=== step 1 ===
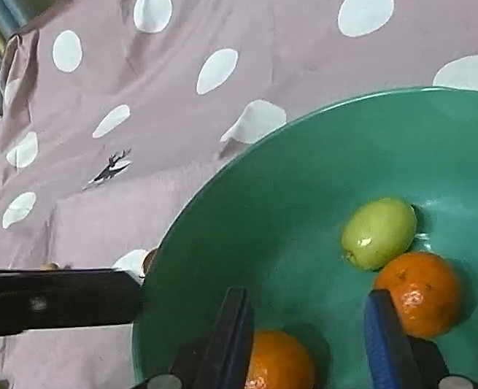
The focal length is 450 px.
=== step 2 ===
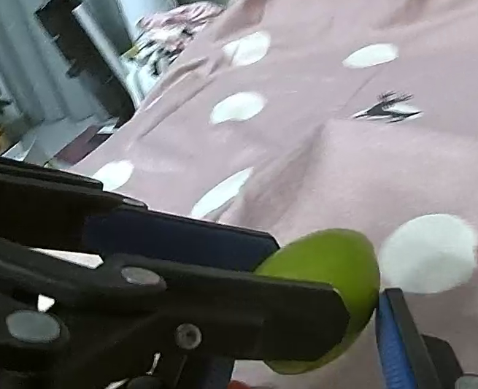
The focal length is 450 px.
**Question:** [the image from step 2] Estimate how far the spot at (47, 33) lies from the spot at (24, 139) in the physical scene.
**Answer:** 1117 millimetres

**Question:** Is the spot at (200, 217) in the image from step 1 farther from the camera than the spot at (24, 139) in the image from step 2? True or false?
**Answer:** false

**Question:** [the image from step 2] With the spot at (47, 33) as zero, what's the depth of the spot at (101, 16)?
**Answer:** 225 millimetres

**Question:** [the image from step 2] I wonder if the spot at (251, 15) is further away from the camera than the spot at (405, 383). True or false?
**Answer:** true

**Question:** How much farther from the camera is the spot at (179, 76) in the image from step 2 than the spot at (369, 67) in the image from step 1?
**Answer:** 303 millimetres

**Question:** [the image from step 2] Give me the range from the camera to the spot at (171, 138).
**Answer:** 556 millimetres

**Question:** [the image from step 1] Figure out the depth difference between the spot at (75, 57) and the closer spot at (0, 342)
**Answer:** 321 millimetres

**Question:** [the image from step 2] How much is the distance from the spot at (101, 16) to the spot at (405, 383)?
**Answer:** 1757 millimetres

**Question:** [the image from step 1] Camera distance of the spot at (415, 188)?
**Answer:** 243 millimetres

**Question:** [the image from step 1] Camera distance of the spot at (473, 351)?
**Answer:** 176 millimetres

